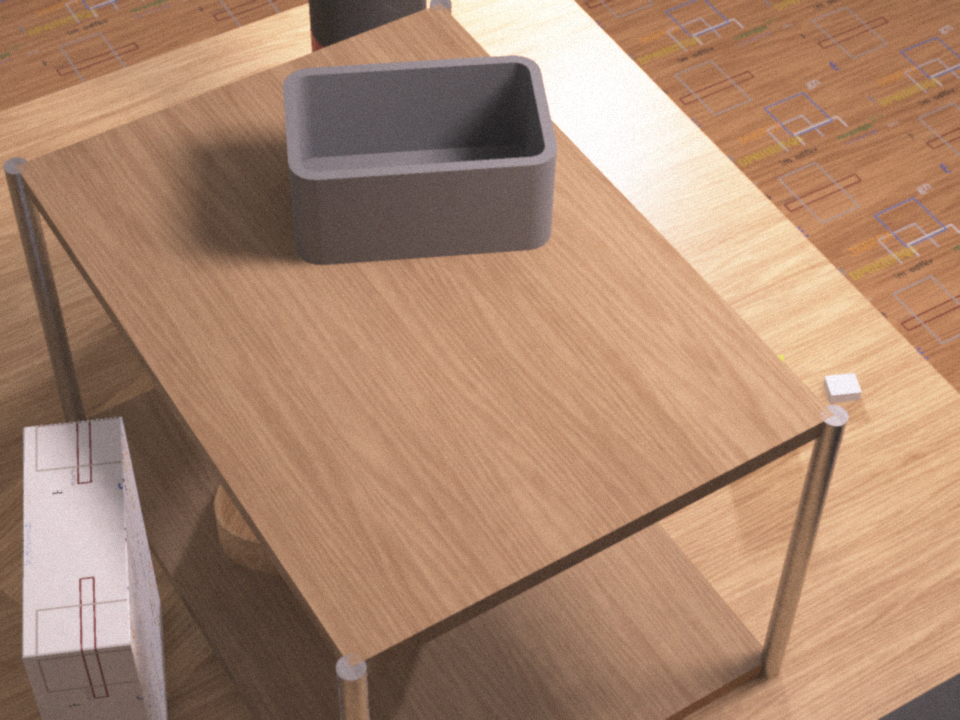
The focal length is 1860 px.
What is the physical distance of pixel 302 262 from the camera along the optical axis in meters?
1.08

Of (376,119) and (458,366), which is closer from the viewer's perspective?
(458,366)

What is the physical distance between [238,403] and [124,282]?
0.12m

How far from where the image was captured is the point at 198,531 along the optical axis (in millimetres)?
1262

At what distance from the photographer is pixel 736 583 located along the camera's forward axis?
1259 mm

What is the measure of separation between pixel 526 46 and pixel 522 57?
0.53 m

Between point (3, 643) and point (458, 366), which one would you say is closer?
point (458, 366)

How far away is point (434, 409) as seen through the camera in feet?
3.32

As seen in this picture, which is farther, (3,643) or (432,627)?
(3,643)

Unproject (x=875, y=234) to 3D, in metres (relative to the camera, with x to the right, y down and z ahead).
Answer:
(0.515, -0.163, 2.415)

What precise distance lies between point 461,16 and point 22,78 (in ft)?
3.70

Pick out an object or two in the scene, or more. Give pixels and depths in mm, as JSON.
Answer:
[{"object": "box", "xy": [88, 578], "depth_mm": 1004}]

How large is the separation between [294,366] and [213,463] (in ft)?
0.25

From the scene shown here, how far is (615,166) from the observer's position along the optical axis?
1.52m

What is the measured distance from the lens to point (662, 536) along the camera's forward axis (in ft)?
4.15

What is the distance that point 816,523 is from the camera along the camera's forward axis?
1.08 meters

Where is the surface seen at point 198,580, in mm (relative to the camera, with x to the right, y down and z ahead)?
(-187, 147, 1236)

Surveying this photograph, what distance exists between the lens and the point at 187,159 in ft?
3.73
